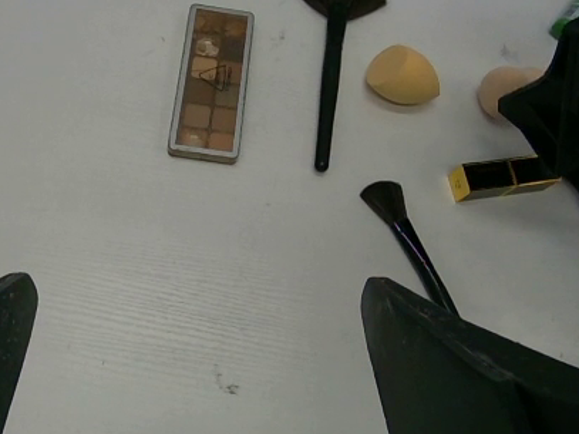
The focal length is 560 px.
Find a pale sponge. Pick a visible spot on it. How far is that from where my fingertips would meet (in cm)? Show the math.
Where the fingertips would meet: at (196, 286), depth ≈ 14.9 cm
Pale sponge: at (403, 77), depth ≈ 40.3 cm
Ahead = object depth - fingertip depth = 40.3 - 14.9 = 25.4 cm
Right of the fingertips ≈ 14.1 cm
Down from the fingertips ≈ -12.3 cm
Straight-line distance = sqrt(ahead^2 + right^2 + down^2) = sqrt(25.4^2 + 14.1^2 + (-12.3)^2) = 31.5 cm
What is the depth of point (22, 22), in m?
0.43
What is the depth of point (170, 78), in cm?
42.2
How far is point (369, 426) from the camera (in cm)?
35.4
